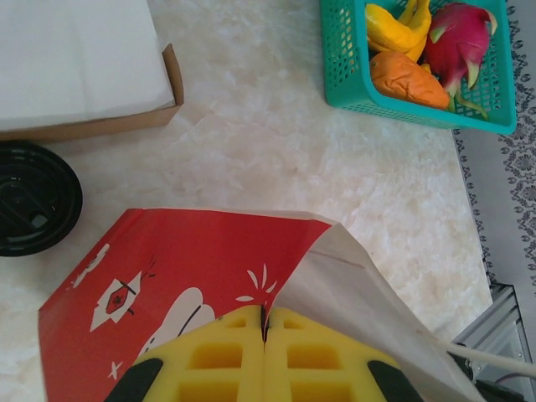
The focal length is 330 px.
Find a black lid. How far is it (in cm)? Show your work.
Location: (39, 186)
Edge pixels: (41, 147), (41, 250)
Size in pixels = 250 - 147 = 103 px
Actual size: about 8.4 cm
Depth = focal length * actual size / size in pixels = 330 * 8.4 / 103 = 26.9 cm
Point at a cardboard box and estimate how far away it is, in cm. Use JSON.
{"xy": [157, 117], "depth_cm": 31.3}
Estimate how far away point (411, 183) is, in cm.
55.0
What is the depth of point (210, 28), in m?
0.389
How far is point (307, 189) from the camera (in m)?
0.441
